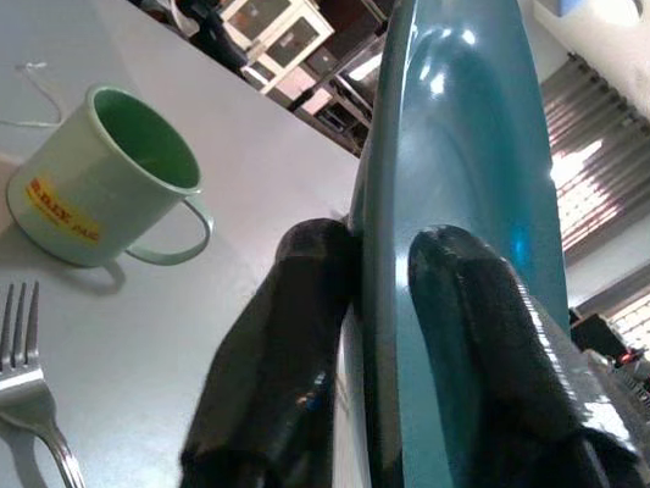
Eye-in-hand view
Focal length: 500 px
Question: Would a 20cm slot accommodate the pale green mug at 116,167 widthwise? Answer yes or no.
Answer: yes

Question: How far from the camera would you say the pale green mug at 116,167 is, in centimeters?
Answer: 25.9cm

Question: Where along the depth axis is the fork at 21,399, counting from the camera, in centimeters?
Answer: 21.0cm

